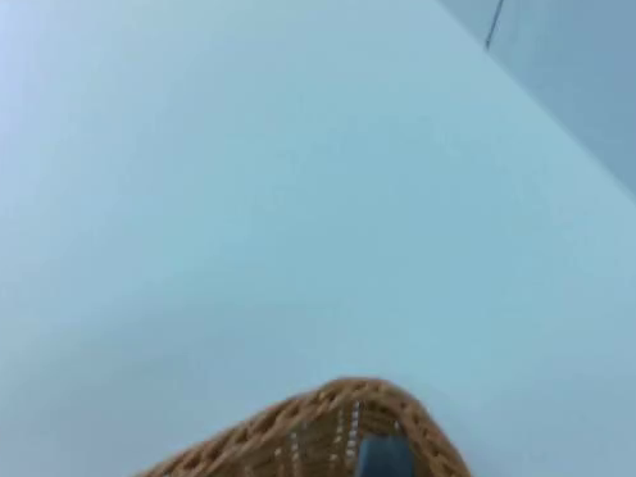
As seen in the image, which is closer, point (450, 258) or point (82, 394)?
point (82, 394)

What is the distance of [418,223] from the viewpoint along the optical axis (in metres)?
0.511

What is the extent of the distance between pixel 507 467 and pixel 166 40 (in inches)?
15.15

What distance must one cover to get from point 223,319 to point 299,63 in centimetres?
22.6

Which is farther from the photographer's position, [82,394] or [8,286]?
[8,286]

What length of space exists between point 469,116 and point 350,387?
0.910ft

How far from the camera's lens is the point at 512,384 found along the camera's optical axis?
0.450m

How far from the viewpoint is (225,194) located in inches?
20.11

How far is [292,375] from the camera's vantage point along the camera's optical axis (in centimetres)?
44.0

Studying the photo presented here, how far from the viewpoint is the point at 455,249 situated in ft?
1.648

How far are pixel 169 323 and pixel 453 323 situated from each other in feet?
0.553

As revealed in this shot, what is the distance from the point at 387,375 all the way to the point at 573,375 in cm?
11.1

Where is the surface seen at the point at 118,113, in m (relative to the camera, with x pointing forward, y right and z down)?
(0.543, -0.136, -0.085)

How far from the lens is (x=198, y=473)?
339 mm

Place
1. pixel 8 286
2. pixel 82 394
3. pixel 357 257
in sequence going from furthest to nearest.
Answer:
pixel 357 257 > pixel 8 286 > pixel 82 394

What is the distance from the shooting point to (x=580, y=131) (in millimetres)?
564

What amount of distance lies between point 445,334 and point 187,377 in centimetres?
15.4

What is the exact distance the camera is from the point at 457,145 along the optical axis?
55.5cm

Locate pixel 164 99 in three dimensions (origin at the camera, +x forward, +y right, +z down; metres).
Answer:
(0.555, -0.107, -0.097)

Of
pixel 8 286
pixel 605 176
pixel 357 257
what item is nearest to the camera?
pixel 8 286

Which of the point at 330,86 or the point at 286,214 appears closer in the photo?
the point at 286,214

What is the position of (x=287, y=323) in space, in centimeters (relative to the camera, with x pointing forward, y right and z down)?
(45.9, -1.8, 5.0)

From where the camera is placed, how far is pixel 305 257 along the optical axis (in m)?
0.488
